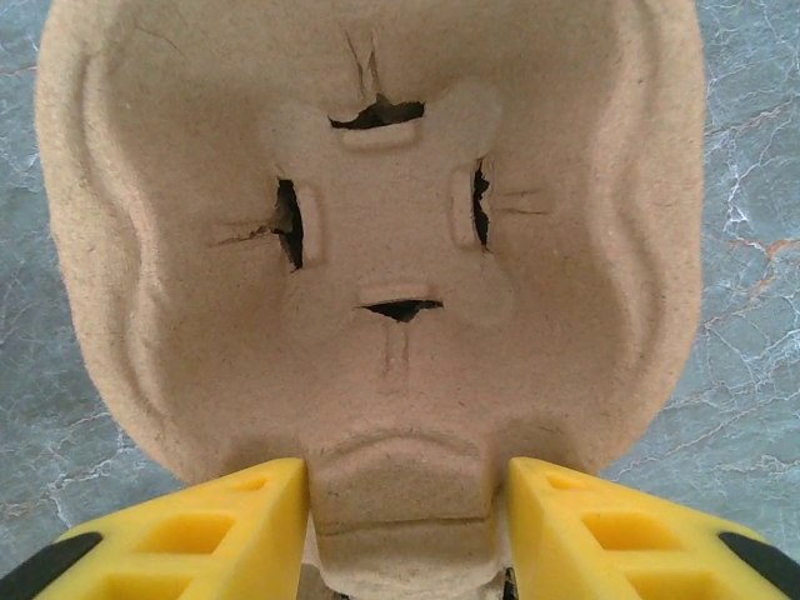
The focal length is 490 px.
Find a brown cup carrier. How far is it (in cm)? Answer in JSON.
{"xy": [379, 243], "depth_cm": 11.7}
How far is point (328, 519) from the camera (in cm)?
8.8
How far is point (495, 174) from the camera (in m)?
0.107
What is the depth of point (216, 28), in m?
0.086
